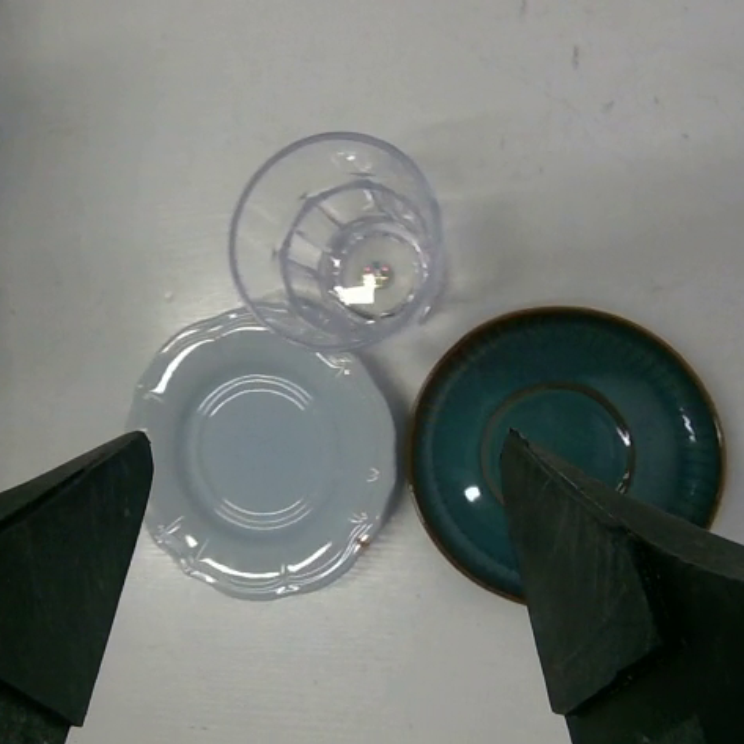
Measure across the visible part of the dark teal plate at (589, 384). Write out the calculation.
Physical size ≈ 13.8 cm
Opposite edges: (414, 493), (701, 385)
Apparent size = √((701 − 414)² + (493 − 385)²) = 307 px
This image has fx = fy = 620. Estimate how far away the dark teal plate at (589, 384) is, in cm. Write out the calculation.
Depth = focal length × physical size ÷ apparent size = 620 × 13.8 ÷ 307 = 27.9 cm
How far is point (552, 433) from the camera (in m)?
0.29
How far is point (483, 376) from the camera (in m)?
0.30
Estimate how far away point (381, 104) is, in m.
0.32
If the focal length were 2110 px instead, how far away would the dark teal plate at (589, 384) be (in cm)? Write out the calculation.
Depth = focal length × physical size ÷ apparent size = 2110 × 13.8 ÷ 307 = 94.8 cm
